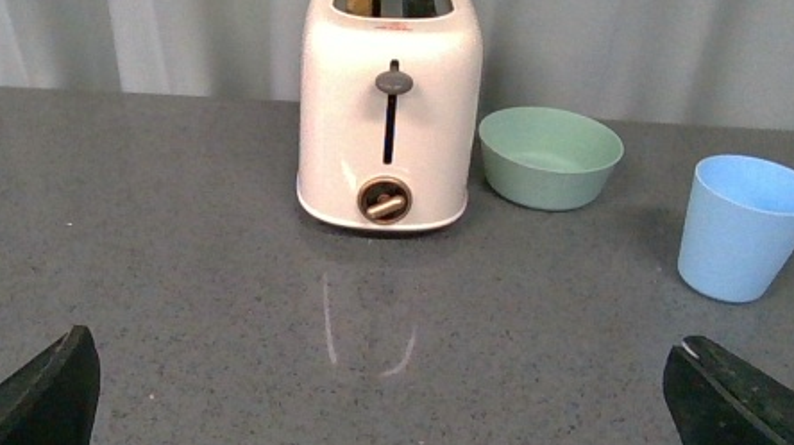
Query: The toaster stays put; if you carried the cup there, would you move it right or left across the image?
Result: left
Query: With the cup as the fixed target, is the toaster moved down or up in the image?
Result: down
